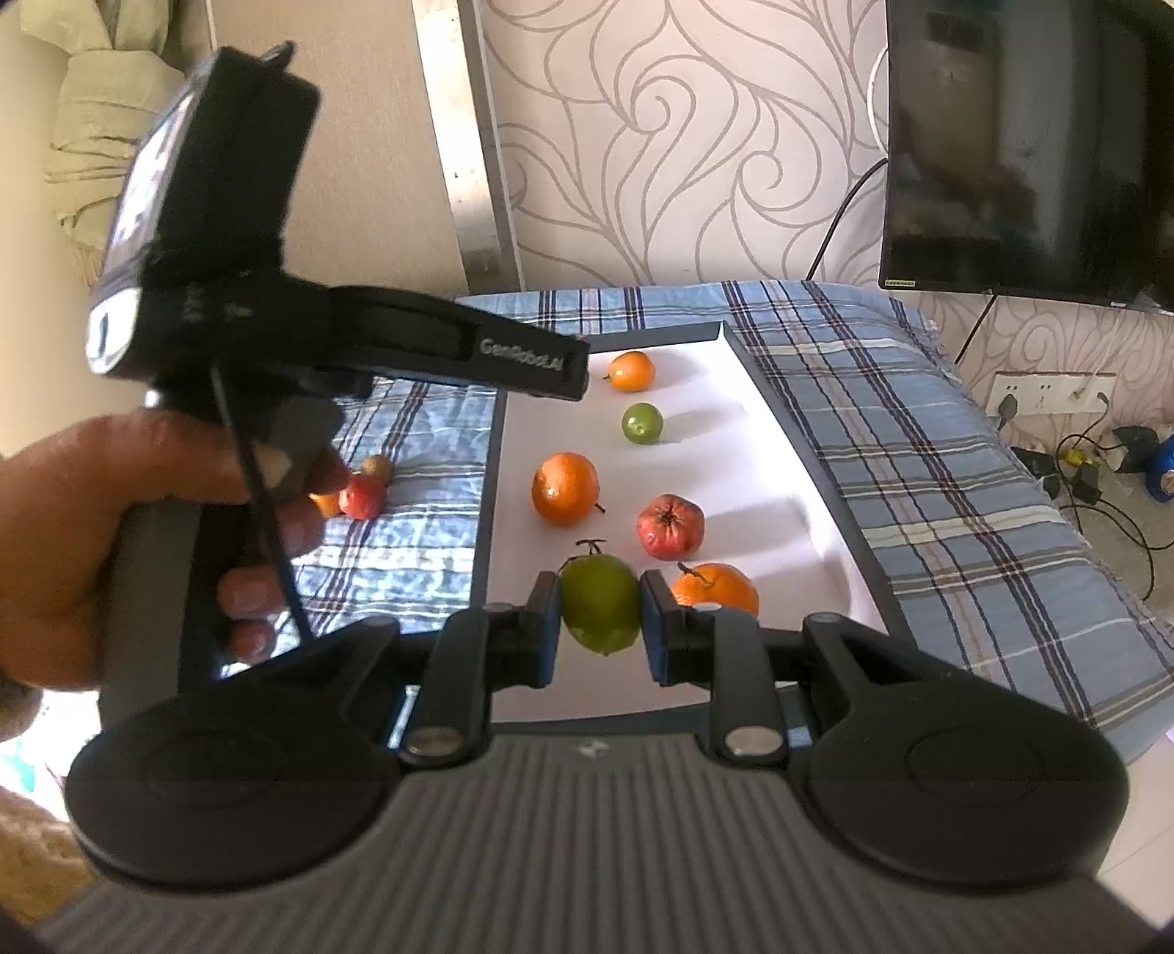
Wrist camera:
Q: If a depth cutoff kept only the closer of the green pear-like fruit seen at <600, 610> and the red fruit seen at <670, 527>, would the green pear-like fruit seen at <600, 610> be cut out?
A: No.
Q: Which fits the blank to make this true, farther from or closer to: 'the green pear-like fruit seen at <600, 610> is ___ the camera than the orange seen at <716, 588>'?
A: Closer to.
